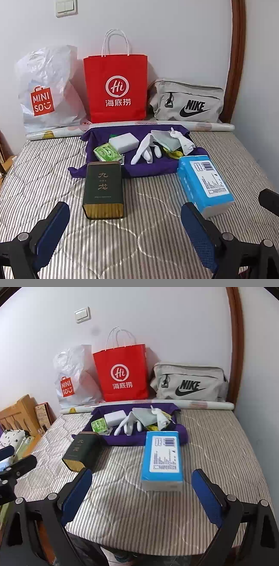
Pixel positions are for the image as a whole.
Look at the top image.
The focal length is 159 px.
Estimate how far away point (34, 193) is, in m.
0.37
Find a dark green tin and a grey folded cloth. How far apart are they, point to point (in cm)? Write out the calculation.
Dark green tin: pixel (103, 190), depth ≈ 30.7 cm
Grey folded cloth: pixel (165, 139), depth ≈ 44.2 cm
Gap in the image plane ≈ 19.8 cm
Depth gap = 44.2 − 30.7 = 13.5 cm
Total distance = √(gap in the image plane² + depth gap²) = √(19.8² + 13.5²) = 24.0 cm
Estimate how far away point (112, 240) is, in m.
0.29
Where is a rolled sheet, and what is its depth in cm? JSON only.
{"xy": [205, 127], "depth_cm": 58.9}
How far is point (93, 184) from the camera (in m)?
0.32
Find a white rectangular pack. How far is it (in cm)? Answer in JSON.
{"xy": [124, 142], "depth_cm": 47.1}
